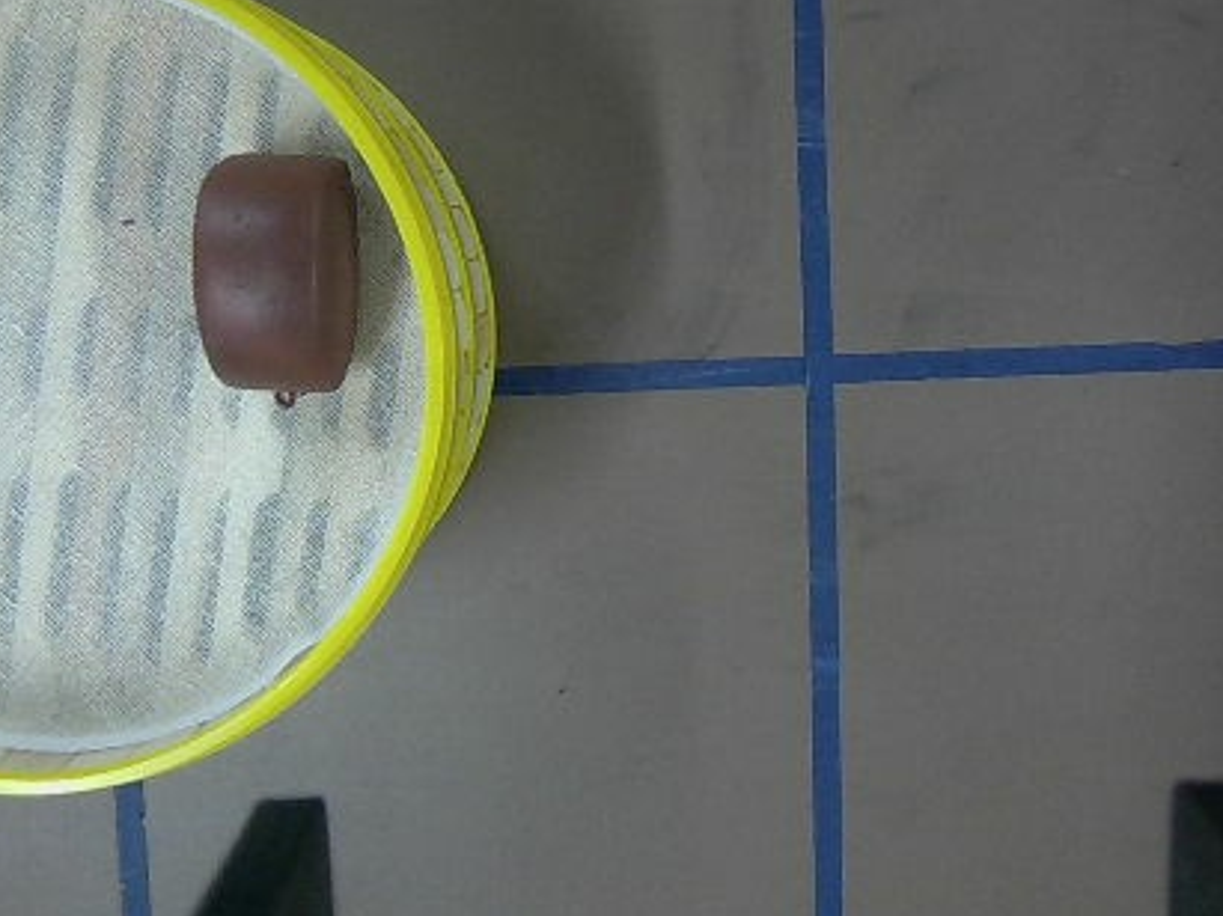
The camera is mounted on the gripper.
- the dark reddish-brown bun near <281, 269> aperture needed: 1.6 in
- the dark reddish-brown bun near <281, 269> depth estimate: 13.6 in
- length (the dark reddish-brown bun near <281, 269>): 2.4 in
